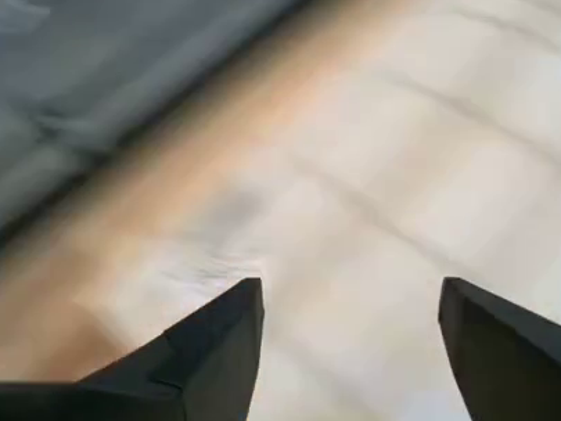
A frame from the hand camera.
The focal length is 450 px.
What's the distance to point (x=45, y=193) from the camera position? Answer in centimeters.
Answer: 27.2
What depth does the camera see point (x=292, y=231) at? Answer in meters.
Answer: 0.239
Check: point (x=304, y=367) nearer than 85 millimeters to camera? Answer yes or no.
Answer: no
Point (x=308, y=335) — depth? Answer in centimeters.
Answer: 21.1
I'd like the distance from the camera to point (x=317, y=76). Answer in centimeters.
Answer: 28.9
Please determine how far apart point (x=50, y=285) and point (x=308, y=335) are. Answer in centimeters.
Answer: 15.2
